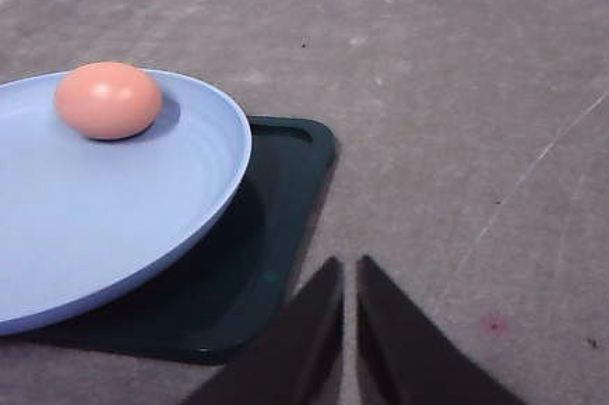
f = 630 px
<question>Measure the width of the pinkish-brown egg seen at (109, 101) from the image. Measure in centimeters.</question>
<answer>~5.5 cm.</answer>
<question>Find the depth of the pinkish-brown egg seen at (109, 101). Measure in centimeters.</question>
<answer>~33.6 cm.</answer>
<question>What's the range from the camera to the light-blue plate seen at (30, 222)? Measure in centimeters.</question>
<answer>~30.6 cm.</answer>
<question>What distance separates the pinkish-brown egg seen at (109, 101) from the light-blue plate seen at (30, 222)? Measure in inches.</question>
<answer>~2.8 in.</answer>
